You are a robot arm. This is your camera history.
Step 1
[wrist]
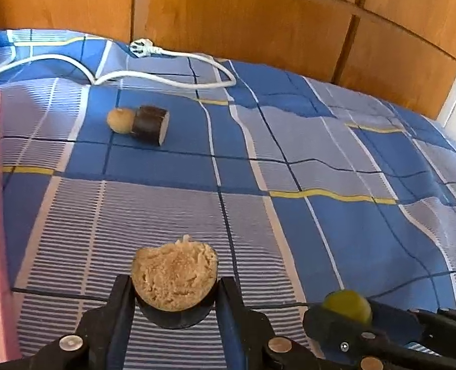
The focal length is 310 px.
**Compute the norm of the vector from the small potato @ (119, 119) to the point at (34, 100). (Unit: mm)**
117 mm.

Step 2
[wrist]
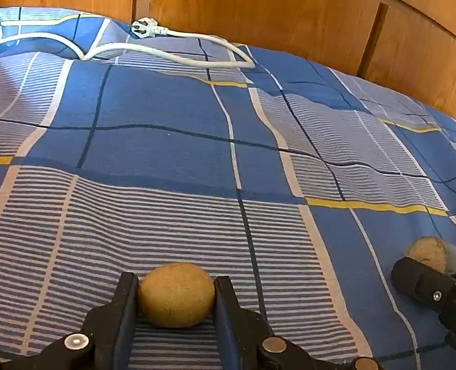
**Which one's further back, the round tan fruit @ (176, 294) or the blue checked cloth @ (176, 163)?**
The blue checked cloth.

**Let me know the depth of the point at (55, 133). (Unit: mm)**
181 mm.

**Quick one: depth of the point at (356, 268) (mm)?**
157 mm.

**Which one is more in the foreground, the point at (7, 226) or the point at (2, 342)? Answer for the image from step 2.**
The point at (2, 342).

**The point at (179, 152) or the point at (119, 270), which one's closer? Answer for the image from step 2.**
The point at (119, 270).

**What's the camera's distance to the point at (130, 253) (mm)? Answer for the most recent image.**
129 mm.

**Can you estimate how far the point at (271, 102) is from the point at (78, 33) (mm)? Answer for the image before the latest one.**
315 mm.

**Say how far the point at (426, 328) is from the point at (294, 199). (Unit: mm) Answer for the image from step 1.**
159 mm.

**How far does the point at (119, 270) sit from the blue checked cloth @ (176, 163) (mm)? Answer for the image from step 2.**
84 mm.

